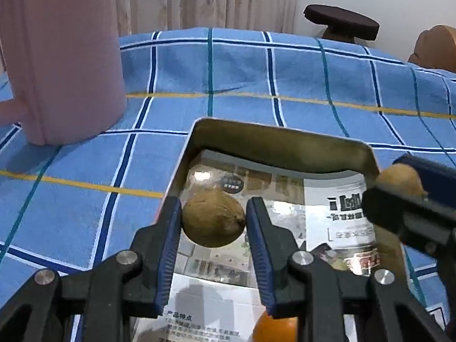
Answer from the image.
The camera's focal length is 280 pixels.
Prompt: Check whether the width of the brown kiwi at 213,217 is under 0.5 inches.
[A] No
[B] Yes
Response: A

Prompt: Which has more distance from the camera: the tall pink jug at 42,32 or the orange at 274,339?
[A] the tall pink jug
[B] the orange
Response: A

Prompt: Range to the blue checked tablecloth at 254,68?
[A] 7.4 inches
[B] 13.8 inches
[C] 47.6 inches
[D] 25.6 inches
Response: B

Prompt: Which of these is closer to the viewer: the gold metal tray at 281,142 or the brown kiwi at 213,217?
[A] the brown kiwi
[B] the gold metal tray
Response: A

